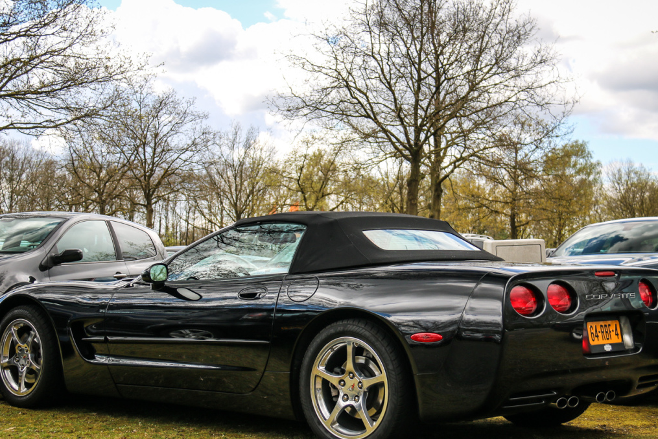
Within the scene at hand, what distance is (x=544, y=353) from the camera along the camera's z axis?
3.15 meters

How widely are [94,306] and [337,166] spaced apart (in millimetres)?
22814

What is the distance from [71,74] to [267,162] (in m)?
31.7

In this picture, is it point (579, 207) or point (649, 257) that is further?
point (579, 207)

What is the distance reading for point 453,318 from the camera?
313 centimetres

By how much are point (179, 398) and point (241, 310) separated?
2.56 feet

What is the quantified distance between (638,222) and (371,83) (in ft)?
52.2

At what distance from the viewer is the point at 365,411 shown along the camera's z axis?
338cm

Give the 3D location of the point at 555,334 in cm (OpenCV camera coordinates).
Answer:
(104, 53, 318)

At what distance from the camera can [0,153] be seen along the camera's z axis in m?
48.8

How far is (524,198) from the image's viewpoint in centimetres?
2750

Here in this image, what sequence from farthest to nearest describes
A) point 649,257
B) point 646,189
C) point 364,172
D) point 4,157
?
point 646,189 → point 4,157 → point 364,172 → point 649,257

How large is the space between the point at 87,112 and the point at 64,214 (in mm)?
9287

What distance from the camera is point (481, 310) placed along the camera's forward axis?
3.10m

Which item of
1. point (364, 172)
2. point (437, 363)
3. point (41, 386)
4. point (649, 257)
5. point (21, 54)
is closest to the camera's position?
point (437, 363)

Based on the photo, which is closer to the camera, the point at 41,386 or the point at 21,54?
the point at 41,386

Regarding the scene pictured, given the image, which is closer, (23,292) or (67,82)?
(23,292)

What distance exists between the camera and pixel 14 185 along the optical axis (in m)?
50.0

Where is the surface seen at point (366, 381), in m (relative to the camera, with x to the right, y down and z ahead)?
(0.18, 0.79, 3.36)

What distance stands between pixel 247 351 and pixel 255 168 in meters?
44.6

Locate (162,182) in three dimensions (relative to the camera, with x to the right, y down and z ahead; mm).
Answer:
(-8355, -1852, 34394)

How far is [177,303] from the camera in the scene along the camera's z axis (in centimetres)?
418

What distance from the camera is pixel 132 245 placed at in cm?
869
